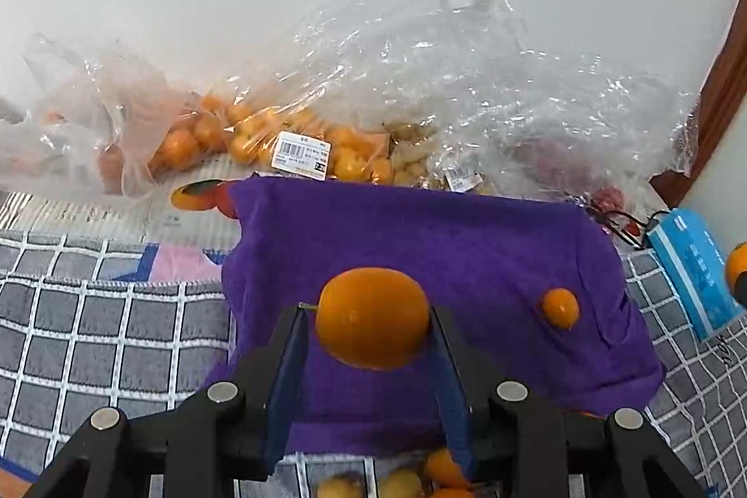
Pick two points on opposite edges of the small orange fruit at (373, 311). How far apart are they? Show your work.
Physical size ~ 3.0 cm
Edge pixels: (364, 368), (381, 268)
Size in pixels = sqrt((381 - 364)**2 + (368 - 268)**2) = 101 px
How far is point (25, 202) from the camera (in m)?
0.291
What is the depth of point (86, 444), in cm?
5.4
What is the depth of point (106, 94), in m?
0.227
